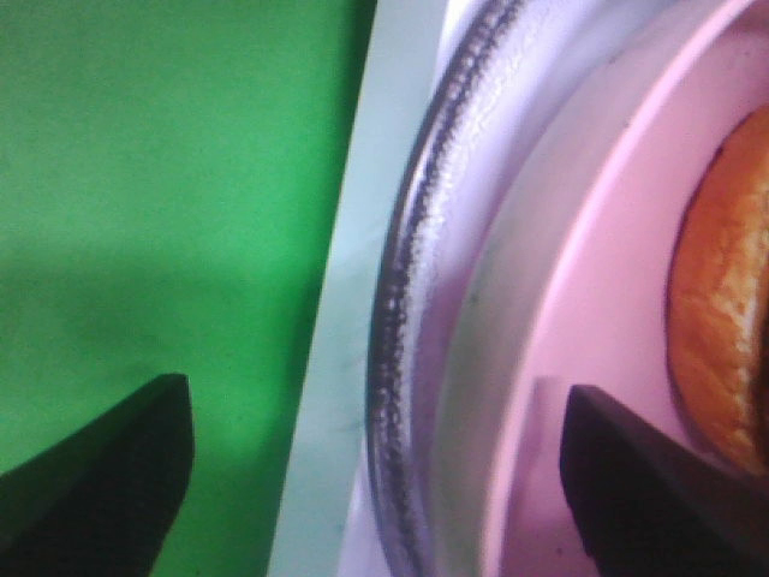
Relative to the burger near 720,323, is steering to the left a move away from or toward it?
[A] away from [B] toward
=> A
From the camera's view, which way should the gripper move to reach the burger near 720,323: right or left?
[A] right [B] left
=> A
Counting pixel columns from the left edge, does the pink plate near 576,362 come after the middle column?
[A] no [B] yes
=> B
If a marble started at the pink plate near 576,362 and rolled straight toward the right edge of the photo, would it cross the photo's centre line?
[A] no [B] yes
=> A
